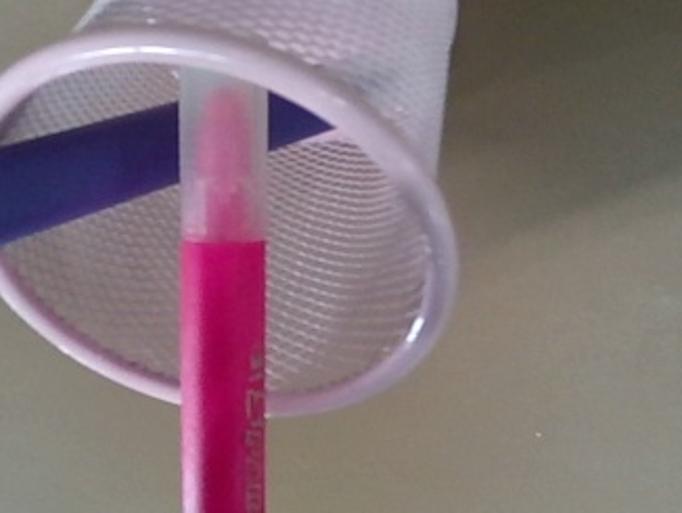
### Can the camera see the dark purple pen right now?
yes

